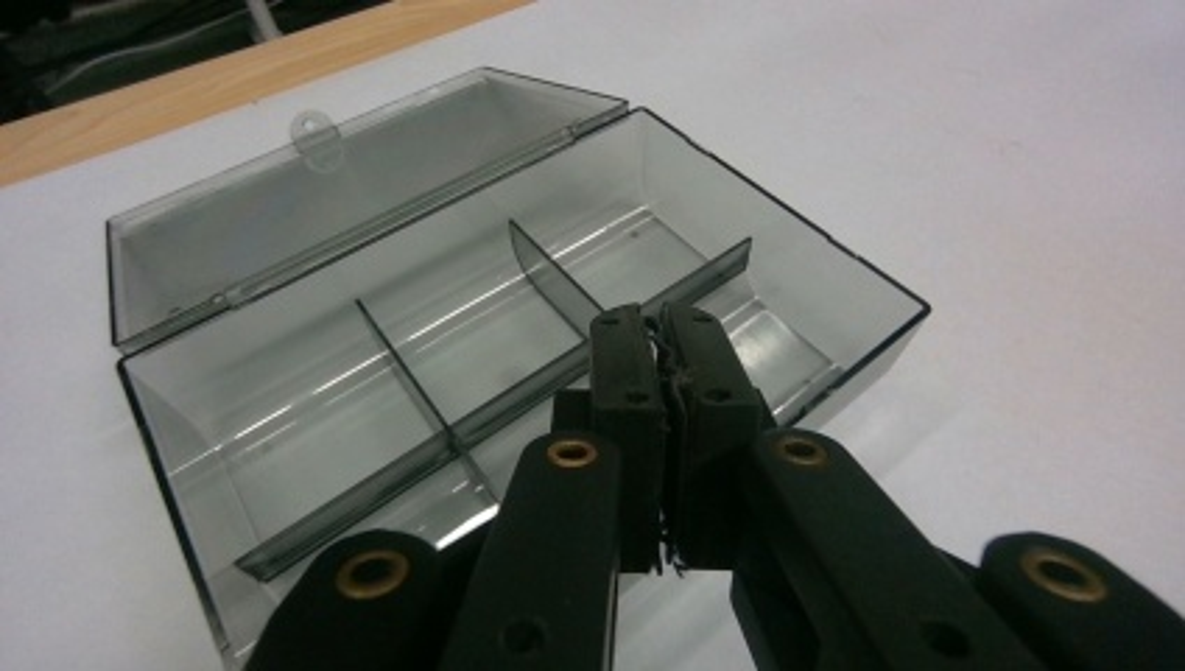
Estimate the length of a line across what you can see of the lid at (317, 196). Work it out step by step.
Physical size ≈ 21.1 cm
Edges: (112, 290), (562, 85)
Apparent size = √((562 - 112)² + (290 - 85)²) = 494 px
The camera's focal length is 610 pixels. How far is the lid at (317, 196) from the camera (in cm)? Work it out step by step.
Distance = focal length · physical size / apparent size = 610 · 21.1 / 494 = 26.1 cm
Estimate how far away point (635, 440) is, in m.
0.075
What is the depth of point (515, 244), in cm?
22.3
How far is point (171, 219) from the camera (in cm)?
25.2
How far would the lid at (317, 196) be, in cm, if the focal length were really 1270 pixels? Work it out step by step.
Distance = focal length · physical size / apparent size = 1270 · 21.1 / 494 = 54.2 cm
